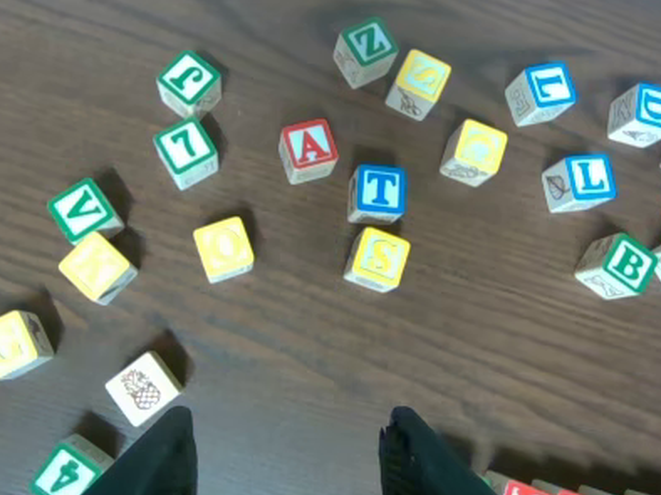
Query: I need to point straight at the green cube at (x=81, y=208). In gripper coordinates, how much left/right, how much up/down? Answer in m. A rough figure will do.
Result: Left: 0.12 m / down: 0.05 m
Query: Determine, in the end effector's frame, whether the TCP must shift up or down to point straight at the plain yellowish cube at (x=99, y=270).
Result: Down
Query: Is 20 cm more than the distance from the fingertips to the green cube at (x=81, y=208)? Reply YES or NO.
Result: NO
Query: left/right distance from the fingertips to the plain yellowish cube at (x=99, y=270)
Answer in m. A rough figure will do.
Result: Left: 0.11 m
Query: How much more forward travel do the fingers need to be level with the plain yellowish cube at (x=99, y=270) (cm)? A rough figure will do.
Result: Approximately 20 cm
